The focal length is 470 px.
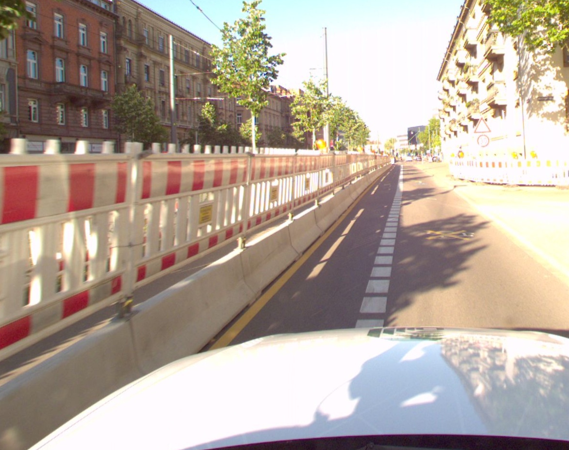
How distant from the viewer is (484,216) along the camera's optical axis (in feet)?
34.8

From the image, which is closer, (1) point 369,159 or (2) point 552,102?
(2) point 552,102

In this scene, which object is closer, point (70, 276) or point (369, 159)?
point (70, 276)

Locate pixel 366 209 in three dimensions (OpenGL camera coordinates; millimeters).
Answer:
(2331, 398, -13062)

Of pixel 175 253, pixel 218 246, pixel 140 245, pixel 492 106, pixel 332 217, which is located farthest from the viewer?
pixel 492 106

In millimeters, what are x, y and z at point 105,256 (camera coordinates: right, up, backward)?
(-1000, -157, -3182)

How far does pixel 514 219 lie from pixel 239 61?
31.8 feet

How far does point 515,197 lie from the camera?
43.8 ft

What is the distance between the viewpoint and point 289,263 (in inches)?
262

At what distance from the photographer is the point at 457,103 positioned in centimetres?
5316

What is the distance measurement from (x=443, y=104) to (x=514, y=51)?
138 feet

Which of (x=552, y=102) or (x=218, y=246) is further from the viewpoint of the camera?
(x=552, y=102)

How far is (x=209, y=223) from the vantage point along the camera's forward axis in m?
4.55

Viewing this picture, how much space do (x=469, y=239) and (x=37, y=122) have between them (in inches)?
1654

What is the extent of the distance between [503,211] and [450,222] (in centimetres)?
192

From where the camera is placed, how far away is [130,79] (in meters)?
53.2

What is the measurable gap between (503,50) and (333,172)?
2038 centimetres

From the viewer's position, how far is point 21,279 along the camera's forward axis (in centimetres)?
258

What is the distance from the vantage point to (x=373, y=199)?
15.6m

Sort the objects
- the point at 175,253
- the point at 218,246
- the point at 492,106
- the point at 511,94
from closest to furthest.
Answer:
1. the point at 175,253
2. the point at 218,246
3. the point at 511,94
4. the point at 492,106

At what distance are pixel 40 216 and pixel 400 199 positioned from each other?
13634 millimetres

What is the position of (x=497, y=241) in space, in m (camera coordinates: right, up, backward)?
(3.65, -0.34, -7.57)

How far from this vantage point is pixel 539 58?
2008 cm
